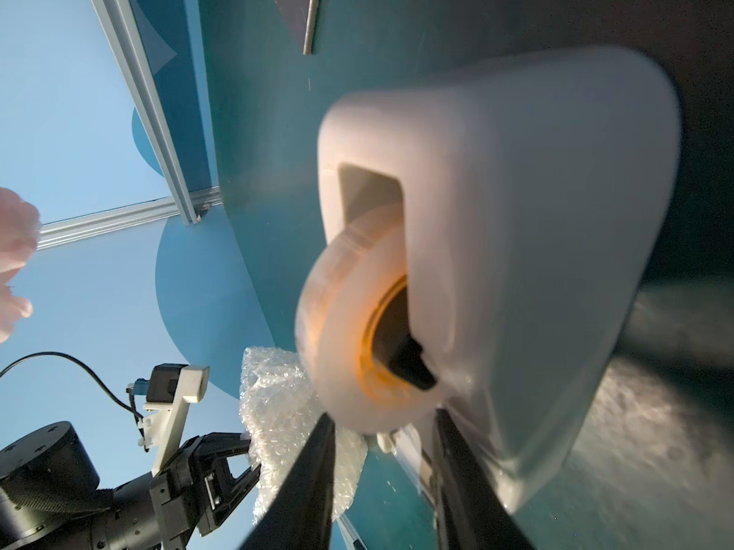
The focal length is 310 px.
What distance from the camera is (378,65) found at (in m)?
0.117

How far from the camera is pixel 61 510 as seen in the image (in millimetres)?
269

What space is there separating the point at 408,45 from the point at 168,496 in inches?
14.50

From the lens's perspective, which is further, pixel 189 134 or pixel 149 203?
pixel 149 203

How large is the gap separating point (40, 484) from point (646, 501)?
0.396 meters

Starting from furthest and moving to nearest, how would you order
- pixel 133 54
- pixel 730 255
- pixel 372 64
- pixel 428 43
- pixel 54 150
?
1. pixel 54 150
2. pixel 133 54
3. pixel 372 64
4. pixel 428 43
5. pixel 730 255

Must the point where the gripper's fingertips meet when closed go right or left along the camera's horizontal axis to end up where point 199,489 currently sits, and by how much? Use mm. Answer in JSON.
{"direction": "left", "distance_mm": 164}

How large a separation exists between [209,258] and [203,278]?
0.168ft

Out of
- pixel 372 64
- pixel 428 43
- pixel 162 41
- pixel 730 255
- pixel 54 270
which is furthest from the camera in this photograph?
pixel 54 270

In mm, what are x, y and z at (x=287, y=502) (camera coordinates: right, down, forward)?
(-16, 44, 66)

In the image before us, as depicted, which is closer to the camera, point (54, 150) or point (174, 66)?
point (174, 66)

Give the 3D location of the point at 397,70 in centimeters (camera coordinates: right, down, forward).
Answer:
(1.1, -6.9, 11.0)

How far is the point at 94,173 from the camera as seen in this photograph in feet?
2.114

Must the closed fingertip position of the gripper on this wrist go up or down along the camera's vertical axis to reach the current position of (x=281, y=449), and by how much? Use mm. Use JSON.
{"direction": "down", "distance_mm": 88}

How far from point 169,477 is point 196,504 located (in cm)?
3.7

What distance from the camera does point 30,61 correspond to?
435 millimetres

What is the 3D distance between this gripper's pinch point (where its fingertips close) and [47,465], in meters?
0.335

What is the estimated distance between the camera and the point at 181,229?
0.809 m

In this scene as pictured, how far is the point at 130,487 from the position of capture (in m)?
0.306

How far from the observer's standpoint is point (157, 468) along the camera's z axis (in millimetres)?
313

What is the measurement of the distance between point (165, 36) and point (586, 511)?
611 millimetres

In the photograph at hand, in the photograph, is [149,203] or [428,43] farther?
[149,203]

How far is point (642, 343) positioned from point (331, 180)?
7.9 cm

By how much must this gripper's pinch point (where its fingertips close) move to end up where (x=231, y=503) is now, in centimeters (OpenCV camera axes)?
(-13.9, 16.7, 22.6)

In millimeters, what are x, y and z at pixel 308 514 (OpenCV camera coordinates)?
(-12, 46, 66)

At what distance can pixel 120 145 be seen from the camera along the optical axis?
609 mm

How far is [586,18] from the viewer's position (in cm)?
6.1
